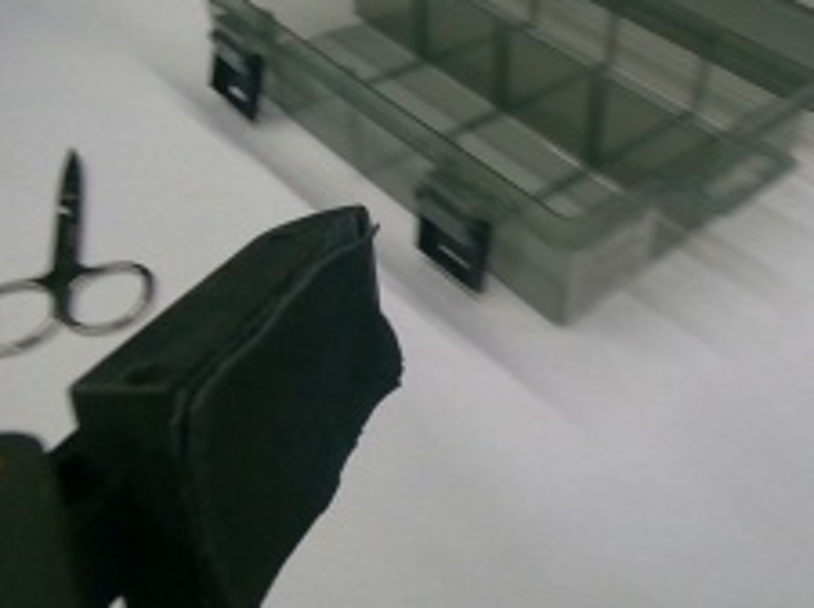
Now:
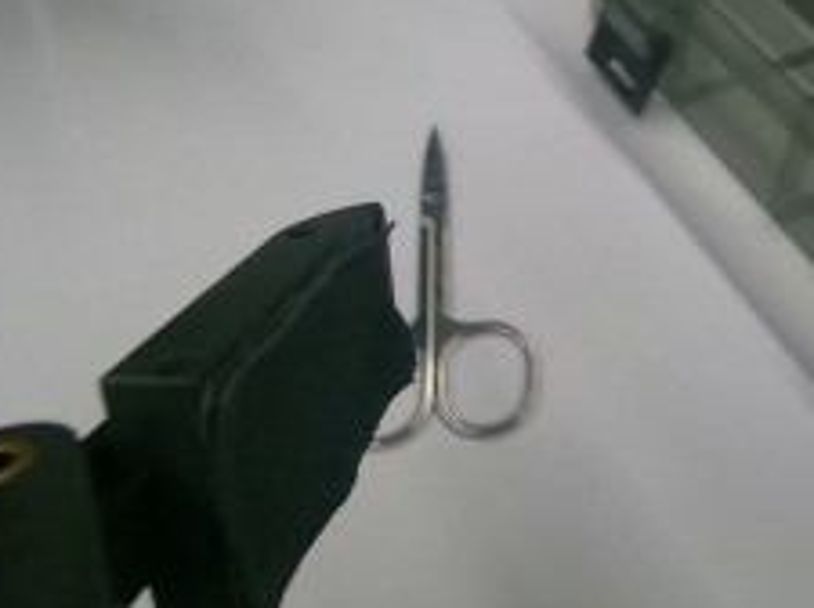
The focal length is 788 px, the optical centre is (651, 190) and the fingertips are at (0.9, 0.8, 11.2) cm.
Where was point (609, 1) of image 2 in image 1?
[219, 43]
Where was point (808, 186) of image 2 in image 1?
[387, 151]
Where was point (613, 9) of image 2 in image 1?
[218, 43]
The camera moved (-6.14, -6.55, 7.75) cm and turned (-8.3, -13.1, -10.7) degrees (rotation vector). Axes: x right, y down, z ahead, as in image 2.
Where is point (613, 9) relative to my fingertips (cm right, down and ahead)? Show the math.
Same point in image 1: (218, 43)
Lens distortion: small
With the camera's turn undone = (218, 43) rotated by (8.3, 13.1, 10.7) degrees = (458, -120)
Parallax in x = 458 - 613 = -155 px
Pixels from centre = 458 - 651 = -193 px
Depth = (focal length * move right - pixels from centre * move ahead) / parallax = (788 * (-6.14) - (-193) * 7.75) / (-155) = (-4838.32 - (-1495.75)) / (-155) = -3342.57 / (-155) = 21.6 cm
Right of the camera = (x - centre x) * depth / focal length = (613 - 651) * 21.6 / 788 = -1.0 cm
Down from the camera = (y - centre y) * depth / focal length = (9 - 190) * 21.6 / 788 = -5.0 cm
From the fingertips = (right, down, depth) - fingertips = (-1.0, -5.0, 21.6) - (0.9, 0.8, 11.2) = (-1.9, -5.8, 10.4) cm
Between the fingers? no
